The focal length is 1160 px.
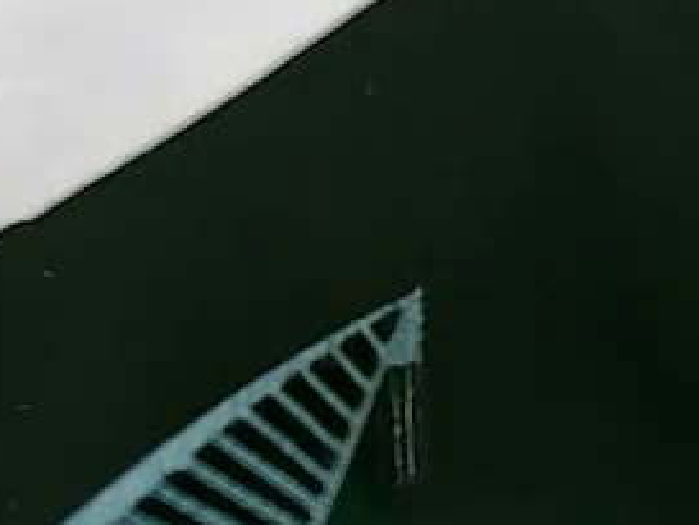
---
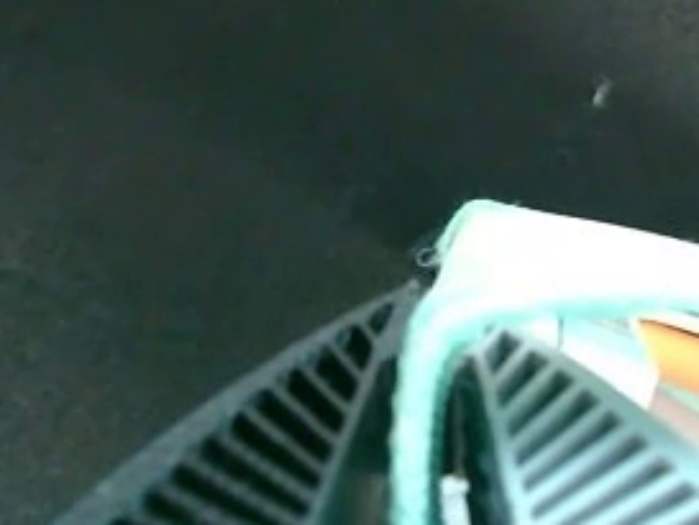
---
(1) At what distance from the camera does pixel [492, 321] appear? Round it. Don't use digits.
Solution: Five inches.
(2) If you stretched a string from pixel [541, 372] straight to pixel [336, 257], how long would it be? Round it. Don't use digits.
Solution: Five inches.
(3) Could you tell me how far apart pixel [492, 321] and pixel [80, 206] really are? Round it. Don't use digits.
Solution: Five inches.
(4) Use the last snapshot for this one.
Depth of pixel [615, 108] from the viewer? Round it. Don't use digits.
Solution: Nine inches.
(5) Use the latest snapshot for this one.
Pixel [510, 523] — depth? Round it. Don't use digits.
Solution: Four inches.
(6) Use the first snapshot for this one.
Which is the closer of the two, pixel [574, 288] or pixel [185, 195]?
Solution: Pixel [574, 288].
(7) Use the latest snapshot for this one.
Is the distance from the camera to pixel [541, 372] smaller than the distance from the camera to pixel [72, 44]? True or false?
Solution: True.
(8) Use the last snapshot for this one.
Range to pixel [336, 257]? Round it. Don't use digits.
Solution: Nine inches.
